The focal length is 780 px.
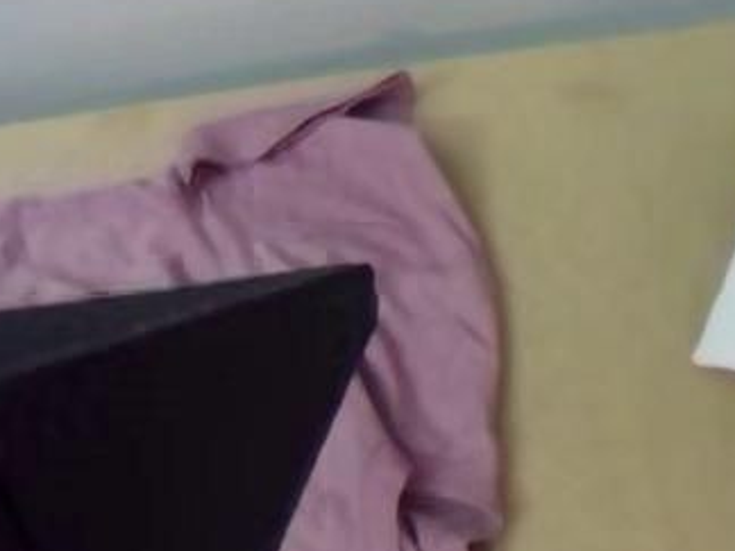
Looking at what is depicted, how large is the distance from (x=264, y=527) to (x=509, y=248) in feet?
1.070

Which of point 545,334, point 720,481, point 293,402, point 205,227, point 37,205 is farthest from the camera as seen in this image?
point 37,205

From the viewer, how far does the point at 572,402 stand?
355 mm

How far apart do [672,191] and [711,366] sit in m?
0.105

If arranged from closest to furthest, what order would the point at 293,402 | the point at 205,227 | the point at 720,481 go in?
the point at 293,402
the point at 720,481
the point at 205,227

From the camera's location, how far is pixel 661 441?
0.335 m

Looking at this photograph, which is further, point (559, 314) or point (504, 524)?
point (559, 314)

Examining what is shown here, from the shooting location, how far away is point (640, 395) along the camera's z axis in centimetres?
34.7

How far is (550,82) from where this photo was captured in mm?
438

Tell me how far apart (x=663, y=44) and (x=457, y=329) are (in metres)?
0.218

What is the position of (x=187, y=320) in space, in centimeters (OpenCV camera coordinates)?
(-1.7, 0.5, 7.3)

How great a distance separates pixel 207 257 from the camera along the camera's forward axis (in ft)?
1.449

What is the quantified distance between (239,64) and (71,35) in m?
0.126

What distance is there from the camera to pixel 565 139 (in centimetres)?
41.8

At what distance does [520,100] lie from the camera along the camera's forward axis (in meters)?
0.438

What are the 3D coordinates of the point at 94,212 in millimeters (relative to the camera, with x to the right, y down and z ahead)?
(-176, -31, 478)

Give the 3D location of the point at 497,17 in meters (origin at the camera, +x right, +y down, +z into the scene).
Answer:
(0.085, -0.174, 0.501)

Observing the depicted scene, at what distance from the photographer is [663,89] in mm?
416

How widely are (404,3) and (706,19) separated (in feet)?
0.731

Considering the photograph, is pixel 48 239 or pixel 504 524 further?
pixel 48 239

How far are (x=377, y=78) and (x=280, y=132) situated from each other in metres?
0.068

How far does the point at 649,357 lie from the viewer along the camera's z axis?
1.160 ft
